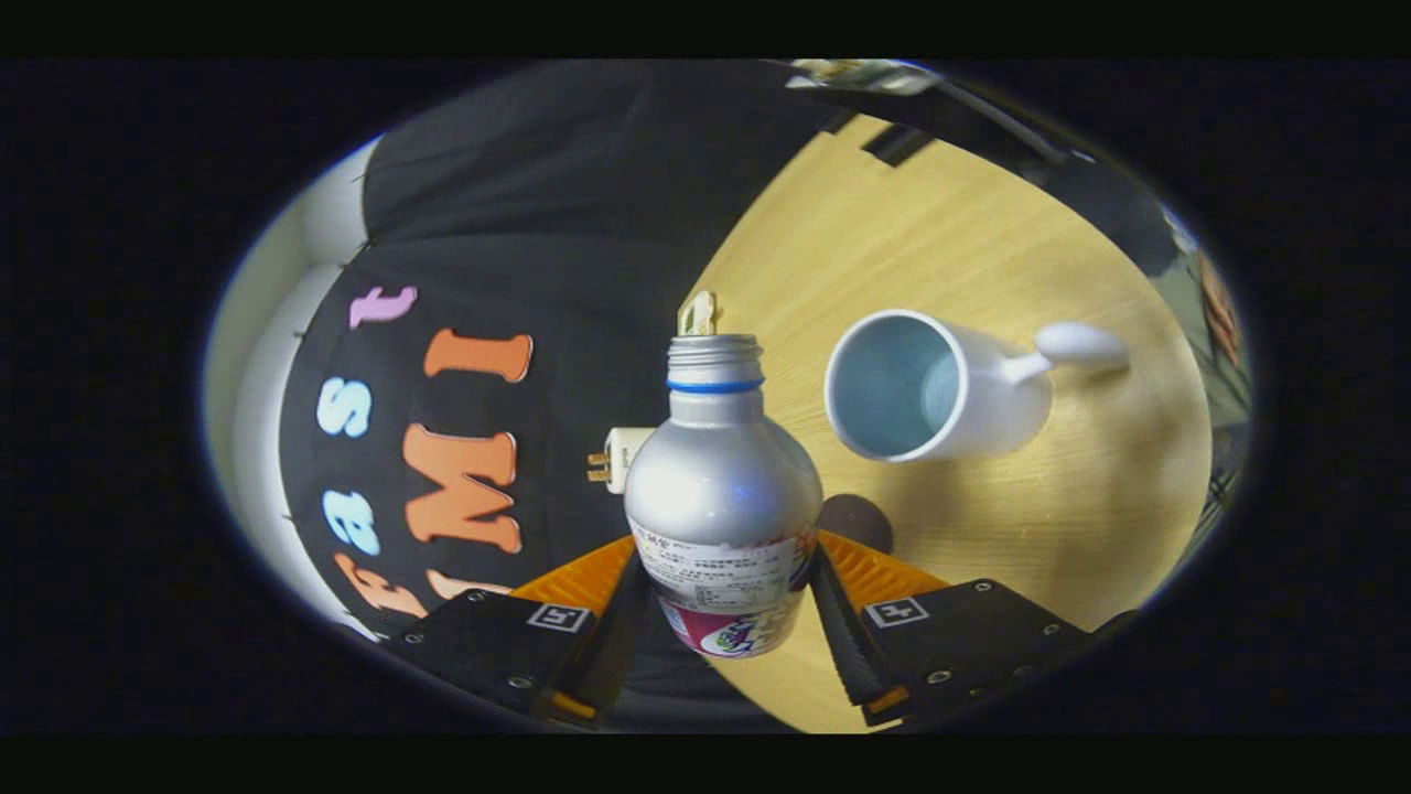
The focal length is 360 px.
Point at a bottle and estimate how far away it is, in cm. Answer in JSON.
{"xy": [722, 500], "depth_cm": 8.7}
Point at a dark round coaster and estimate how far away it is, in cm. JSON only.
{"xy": [850, 516], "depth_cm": 21.1}
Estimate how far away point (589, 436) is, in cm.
63.0
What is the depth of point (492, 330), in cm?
57.4
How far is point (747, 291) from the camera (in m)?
0.359
